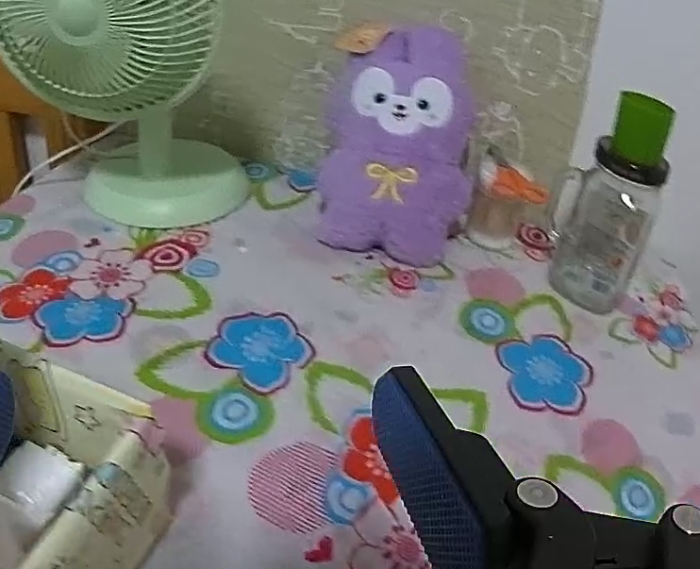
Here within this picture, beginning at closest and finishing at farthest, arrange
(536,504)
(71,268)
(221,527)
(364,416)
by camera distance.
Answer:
(536,504) → (221,527) → (364,416) → (71,268)

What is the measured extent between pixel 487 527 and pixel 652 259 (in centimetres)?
61.5

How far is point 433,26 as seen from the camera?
20.92 inches

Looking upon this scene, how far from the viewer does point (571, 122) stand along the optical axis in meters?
0.560

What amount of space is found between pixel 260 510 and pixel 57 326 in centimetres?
21.1

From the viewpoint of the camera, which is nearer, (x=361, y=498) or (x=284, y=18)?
(x=361, y=498)

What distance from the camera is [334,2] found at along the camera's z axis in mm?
543

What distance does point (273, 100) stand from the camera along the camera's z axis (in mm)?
617

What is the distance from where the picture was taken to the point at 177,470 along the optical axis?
316 mm

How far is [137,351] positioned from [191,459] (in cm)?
10.2

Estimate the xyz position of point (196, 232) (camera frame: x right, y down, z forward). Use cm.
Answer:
(-14.0, -4.7, 52.0)

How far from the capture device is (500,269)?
0.538m

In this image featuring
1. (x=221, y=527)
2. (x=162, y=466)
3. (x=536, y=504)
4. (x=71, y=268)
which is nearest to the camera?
(x=536, y=504)

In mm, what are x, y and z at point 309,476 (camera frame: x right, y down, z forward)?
(-19, 113, 331)

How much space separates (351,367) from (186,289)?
0.150 meters

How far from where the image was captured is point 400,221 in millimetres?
502

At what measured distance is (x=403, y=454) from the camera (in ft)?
0.356

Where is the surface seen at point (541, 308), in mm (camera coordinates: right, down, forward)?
(172, 23, 498)

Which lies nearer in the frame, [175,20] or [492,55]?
[175,20]

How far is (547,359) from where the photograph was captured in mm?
445

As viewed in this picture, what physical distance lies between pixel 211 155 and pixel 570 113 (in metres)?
0.389

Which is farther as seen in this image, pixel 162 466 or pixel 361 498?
pixel 361 498

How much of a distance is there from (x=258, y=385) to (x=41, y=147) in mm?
553
